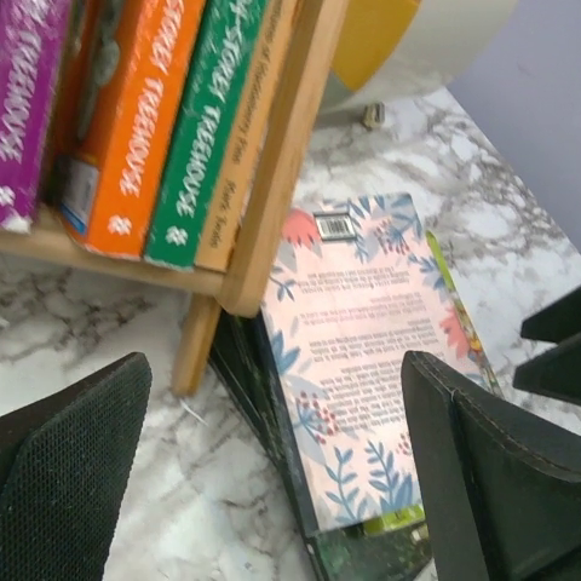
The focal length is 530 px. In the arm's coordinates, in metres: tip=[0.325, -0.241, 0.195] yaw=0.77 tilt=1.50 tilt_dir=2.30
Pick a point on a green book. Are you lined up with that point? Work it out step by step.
Green book: at (233, 29)
Where the gripper would land if lowered straight down: (128, 506)
Error right in the picture ~ -0.026 m, ignoring height (the point only appears right of the landing spot because of the viewpoint)
Error up in the picture ~ 0.141 m
Picture right, in the arm's axes = (cos(yaw), sin(yaw)) = (cos(0.77), sin(0.77)) = (0.718, 0.696)
Picture up, in the arm's axes = (-sin(yaw), cos(yaw)) = (-0.696, 0.718)
Move = error right * picture right + error up * picture up = -0.026 * (0.718, 0.696) + 0.141 * (-0.696, 0.718) = (-0.117, 0.083) m
Target = tip + move = (0.325, -0.241) + (-0.117, 0.083) = (0.208, -0.158) m
Length of the move = sqrt((-0.117)**2 + 0.083**2) = 0.143 m
Lined up (within 0.02 m)? 0.143 >= 0.02, so no
